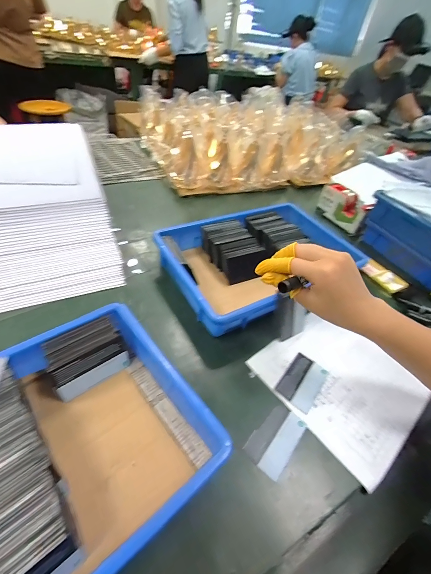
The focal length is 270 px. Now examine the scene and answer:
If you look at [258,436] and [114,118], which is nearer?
[258,436]

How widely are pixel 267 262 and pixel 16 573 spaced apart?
34.4 cm

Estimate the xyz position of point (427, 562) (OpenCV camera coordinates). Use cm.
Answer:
(25.3, 33.0, 32.8)

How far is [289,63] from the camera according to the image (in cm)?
207.7

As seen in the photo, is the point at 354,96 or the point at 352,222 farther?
the point at 354,96

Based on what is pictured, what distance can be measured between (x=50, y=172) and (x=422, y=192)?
80.5 centimetres

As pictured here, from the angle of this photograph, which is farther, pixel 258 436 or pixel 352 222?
pixel 352 222

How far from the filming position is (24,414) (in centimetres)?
27.6

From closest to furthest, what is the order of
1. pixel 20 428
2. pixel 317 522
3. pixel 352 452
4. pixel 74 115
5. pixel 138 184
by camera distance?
pixel 20 428 < pixel 317 522 < pixel 352 452 < pixel 138 184 < pixel 74 115

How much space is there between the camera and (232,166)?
0.799m

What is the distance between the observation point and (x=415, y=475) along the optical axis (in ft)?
1.166

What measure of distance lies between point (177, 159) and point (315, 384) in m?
0.646

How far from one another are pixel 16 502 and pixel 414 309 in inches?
25.09

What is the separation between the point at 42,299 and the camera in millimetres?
442

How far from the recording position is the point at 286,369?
16.25 inches

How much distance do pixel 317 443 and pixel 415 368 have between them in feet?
0.498

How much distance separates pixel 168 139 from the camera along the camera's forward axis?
81.6 centimetres

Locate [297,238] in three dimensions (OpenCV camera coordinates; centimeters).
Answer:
(17.4, -10.4, 58.3)

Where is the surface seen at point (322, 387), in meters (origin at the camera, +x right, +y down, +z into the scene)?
(0.156, 0.146, 0.401)

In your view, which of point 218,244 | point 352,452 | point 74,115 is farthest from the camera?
point 74,115

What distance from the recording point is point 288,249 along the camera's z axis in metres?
0.321

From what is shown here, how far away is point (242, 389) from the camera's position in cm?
38.7

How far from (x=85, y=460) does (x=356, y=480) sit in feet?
1.018
